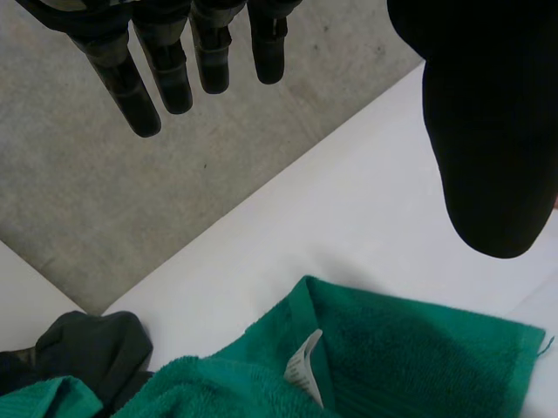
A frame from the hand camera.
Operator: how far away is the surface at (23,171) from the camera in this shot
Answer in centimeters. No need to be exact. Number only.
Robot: 58
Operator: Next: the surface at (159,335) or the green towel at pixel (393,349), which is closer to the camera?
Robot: green towel at pixel (393,349)
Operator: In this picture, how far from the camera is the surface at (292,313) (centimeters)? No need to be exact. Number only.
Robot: 27
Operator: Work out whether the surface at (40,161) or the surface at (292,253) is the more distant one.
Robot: surface at (40,161)
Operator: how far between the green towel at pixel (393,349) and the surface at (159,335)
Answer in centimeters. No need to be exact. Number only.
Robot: 32
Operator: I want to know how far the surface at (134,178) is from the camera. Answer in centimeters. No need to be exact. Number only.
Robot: 63
